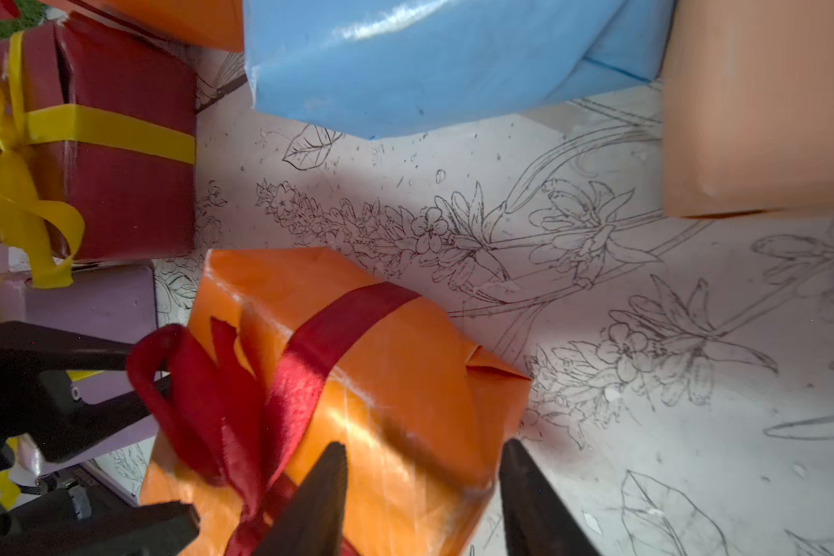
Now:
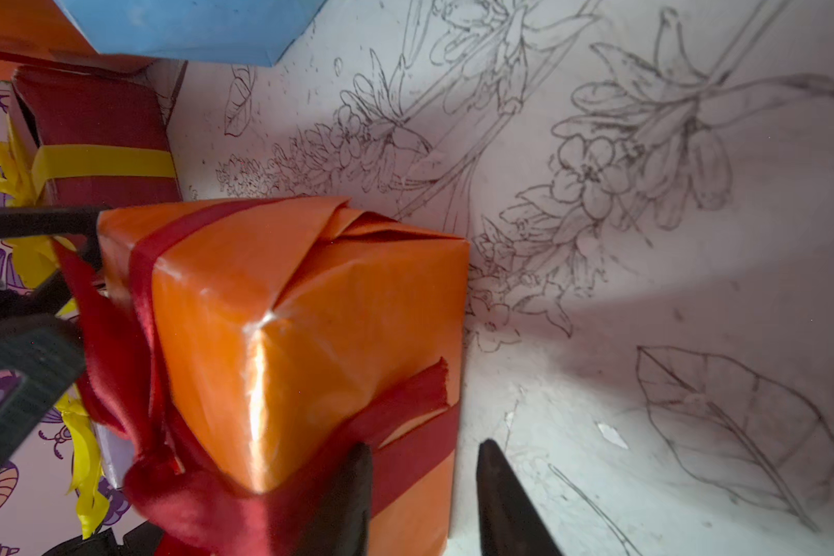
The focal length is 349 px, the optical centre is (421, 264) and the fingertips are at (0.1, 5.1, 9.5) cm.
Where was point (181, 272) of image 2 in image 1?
[373, 399]
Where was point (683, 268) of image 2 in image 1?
[669, 431]
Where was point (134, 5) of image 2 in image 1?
[317, 98]
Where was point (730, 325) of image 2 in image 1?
[688, 475]
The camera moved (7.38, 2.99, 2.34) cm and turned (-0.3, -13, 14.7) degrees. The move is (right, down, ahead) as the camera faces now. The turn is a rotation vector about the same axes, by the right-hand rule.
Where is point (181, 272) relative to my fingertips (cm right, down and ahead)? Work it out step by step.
Match in image 1: (373, 399)
Lens distortion: small
With the camera's turn undone = (373, 399) rotated by (0.3, 13, -14.7) degrees = (488, 395)
Shift in x = 488 − 181 = 307 px
Pixels from centre = 488 − 421 = 67 px
Depth = (focal length × move right − pixels from centre × move ahead) / shift = (349 × 7.38 − 67 × 2.34) / 307 = (2575.62 − 156.78) / 307 = 2418.84 / 307 = 7.9 cm
Right of the camera = (x − centre x) × depth / focal length = (181 − 421) × 7.9 / 349 = -5.4 cm
Down from the camera = (y − centre y) × depth / focal length = (272 − 264) × 7.9 / 349 = 0.2 cm
Offset = (right, down, depth) − fingertips = (-5.4, 0.2, 7.9) − (0.1, 5.1, 9.5) = (-5.5, -4.9, -1.6) cm
Would the fingertips close on that exact spot? no
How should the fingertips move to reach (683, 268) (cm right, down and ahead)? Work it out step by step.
Match in image 1: (669, 431)
Lens distortion: small
With the camera's turn undone = (669, 431) rotated by (0.3, 13, -14.7) degrees = (860, 373)
Shift in x = 860 − 683 = 177 px
Pixels from centre = 860 − 421 = 439 px
Depth = (focal length × move right − pixels from centre × move ahead) / shift = (349 × 7.38 − 439 × 2.34) / 177 = (2575.62 − 1027.26) / 177 = 1548.36 / 177 = 8.7 cm
Right of the camera = (x − centre x) × depth / focal length = (683 − 421) × 8.7 / 349 = 6.5 cm
Down from the camera = (y − centre y) × depth / focal length = (268 − 264) × 8.7 / 349 = 0.1 cm
Offset = (right, down, depth) − fingertips = (6.5, 0.1, 8.7) − (0.1, 5.1, 9.5) = (6.4, -5.0, -0.8) cm
Would the fingertips close on that exact spot? no
